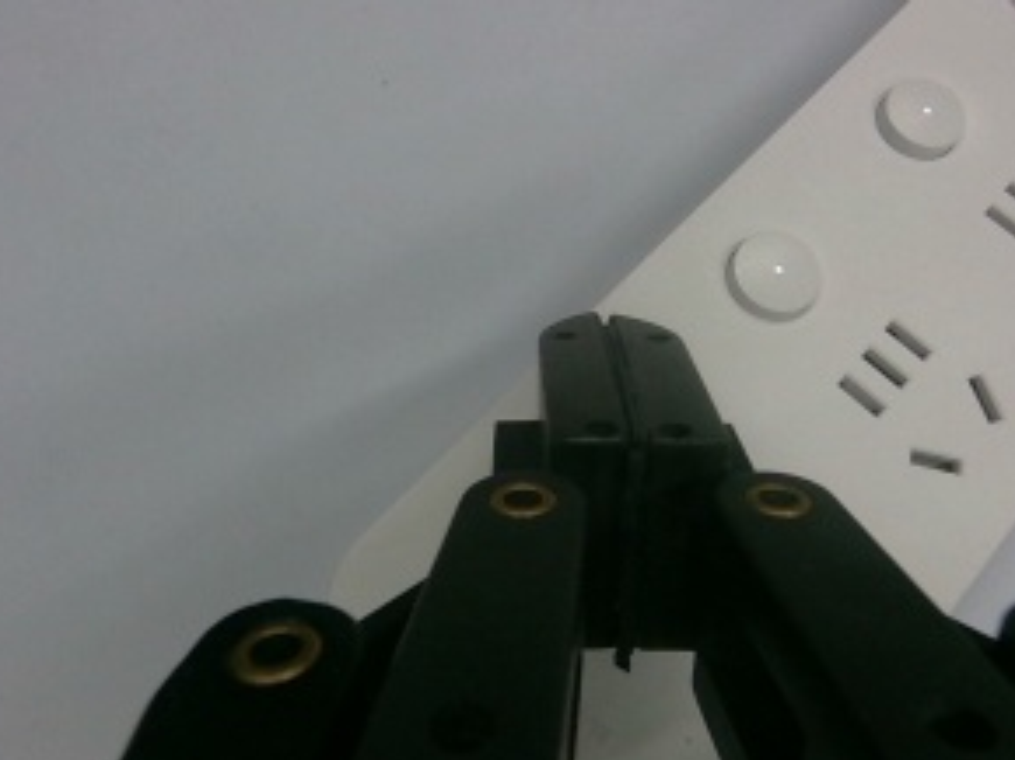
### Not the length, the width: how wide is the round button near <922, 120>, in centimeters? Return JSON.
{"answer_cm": 1.5}

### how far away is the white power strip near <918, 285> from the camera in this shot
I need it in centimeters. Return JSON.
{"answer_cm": 12.1}

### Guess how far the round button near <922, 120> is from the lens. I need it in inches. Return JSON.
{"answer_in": 5.1}

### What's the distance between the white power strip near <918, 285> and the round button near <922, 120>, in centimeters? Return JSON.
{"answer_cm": 3.1}

